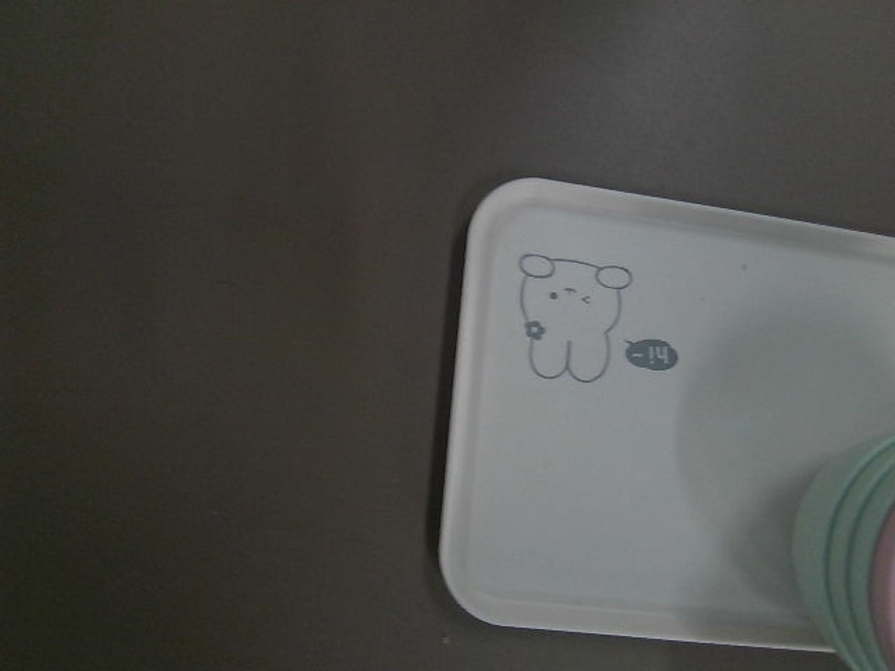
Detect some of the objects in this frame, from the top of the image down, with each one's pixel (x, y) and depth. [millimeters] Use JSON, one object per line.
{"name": "white tray", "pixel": [649, 392], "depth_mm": 339}
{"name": "green cup", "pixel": [820, 508], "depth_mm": 302}

